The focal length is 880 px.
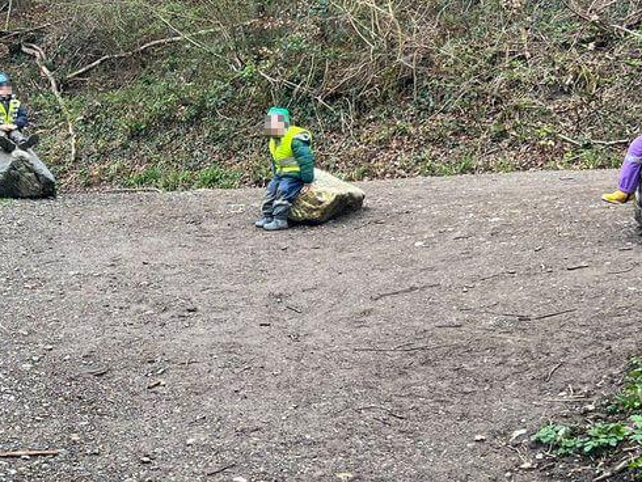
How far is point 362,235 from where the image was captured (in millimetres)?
8630

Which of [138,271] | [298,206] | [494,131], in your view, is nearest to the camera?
[138,271]

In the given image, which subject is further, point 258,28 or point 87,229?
point 258,28

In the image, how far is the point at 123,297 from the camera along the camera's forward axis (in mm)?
6767

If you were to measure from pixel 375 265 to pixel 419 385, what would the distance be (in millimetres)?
2564

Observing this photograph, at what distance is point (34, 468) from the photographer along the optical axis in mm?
4155

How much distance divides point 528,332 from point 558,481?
158 centimetres

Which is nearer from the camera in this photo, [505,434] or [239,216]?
[505,434]

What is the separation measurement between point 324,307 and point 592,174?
5.24 metres

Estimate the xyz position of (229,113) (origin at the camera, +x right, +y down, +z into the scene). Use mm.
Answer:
(-1643, -2282, 15468)

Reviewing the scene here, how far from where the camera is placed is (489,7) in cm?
1524

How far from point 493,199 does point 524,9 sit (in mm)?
7130

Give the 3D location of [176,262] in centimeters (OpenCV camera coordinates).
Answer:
(-133, 19, 793)

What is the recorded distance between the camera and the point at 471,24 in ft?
49.4

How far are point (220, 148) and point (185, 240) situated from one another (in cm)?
625

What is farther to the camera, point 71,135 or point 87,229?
point 71,135

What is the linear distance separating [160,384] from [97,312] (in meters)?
1.51

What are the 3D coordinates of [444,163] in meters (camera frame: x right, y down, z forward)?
(1.76, -1.14, 12.95)

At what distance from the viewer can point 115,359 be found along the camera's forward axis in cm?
550

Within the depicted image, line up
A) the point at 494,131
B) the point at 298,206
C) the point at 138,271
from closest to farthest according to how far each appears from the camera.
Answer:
the point at 138,271 < the point at 298,206 < the point at 494,131

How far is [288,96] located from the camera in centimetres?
1484

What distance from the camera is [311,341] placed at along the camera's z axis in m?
5.75

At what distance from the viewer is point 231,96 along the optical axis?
15491 millimetres
